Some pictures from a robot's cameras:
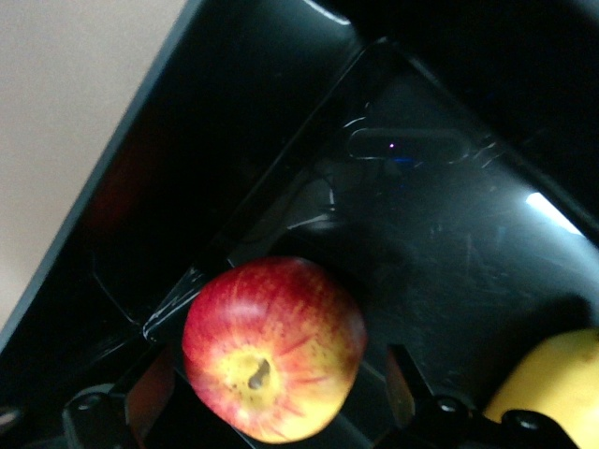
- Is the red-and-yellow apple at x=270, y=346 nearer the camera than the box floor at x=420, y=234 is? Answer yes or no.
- Yes.
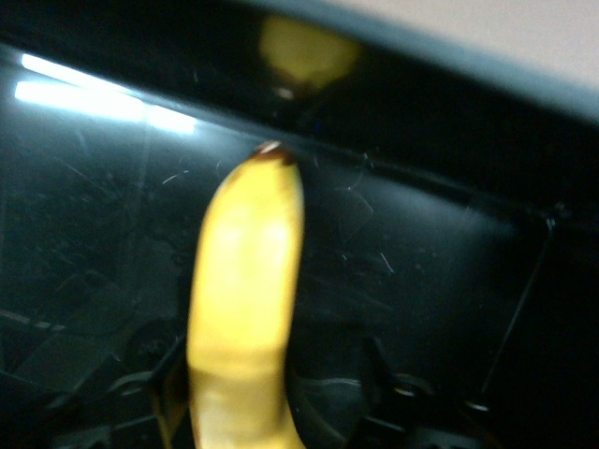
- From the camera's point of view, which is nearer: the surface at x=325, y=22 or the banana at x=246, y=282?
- The surface at x=325, y=22.
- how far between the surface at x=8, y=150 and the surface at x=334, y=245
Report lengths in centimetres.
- 14.3 cm.
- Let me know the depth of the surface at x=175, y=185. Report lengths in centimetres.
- 15.2 cm.
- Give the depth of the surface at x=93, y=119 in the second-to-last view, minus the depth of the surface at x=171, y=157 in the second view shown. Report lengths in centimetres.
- 6.1 cm.
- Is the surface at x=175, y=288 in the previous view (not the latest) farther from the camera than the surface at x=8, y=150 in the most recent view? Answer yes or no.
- Yes.
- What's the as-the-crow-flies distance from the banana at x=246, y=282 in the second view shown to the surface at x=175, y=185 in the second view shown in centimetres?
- 5.3 cm.
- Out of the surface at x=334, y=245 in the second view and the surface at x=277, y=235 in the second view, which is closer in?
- The surface at x=277, y=235 in the second view.
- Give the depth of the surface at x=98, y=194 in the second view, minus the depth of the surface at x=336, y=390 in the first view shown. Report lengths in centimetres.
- 2.6 cm.
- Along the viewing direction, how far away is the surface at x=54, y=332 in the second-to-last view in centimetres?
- 13.6 cm.
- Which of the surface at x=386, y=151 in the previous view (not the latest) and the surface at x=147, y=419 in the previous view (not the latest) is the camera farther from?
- The surface at x=386, y=151 in the previous view (not the latest).
